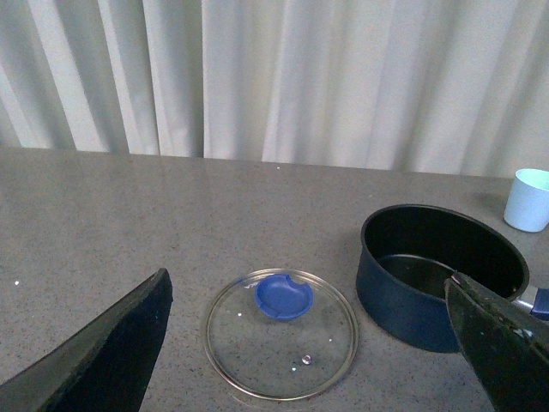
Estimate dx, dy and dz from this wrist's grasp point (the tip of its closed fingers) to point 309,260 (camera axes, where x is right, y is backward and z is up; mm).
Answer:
(41, -377, -48)

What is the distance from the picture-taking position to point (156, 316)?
0.295 feet

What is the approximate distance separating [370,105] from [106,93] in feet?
1.778

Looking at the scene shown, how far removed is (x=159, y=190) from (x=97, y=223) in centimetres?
13.0

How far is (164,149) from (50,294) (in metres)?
0.413

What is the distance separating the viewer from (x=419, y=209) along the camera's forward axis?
0.442 m

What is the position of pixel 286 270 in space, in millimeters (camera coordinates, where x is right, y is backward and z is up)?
(17, -453, -79)

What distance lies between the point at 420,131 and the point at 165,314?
27.98 inches

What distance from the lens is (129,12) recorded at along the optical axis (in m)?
0.604

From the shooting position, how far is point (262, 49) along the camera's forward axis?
637mm

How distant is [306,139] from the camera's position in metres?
0.732

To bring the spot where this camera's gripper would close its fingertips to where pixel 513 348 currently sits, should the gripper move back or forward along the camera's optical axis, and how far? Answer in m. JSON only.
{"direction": "back", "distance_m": 0.027}

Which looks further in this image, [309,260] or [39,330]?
[309,260]

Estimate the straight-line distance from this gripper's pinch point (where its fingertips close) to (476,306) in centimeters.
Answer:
4.5

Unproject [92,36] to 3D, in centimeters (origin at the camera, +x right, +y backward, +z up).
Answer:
(-34.9, -65.1, 33.5)

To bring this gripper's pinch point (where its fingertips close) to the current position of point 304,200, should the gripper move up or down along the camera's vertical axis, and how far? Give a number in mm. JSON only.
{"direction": "up", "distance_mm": 40}

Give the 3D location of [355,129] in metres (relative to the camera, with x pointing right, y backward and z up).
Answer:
(0.165, -0.689, 0.165)

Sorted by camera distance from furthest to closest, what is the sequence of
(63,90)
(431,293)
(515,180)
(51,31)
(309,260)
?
(63,90) → (51,31) → (515,180) → (309,260) → (431,293)

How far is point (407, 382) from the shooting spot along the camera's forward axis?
328mm

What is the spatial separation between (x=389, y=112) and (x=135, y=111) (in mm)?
507

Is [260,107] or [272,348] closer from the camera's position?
[272,348]

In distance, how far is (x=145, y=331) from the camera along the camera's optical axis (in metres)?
0.084

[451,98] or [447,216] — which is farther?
[451,98]

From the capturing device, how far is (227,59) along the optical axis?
631 millimetres

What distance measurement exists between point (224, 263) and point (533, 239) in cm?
48.5

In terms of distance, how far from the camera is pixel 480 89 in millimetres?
624

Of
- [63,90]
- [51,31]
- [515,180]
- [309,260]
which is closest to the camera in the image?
[309,260]
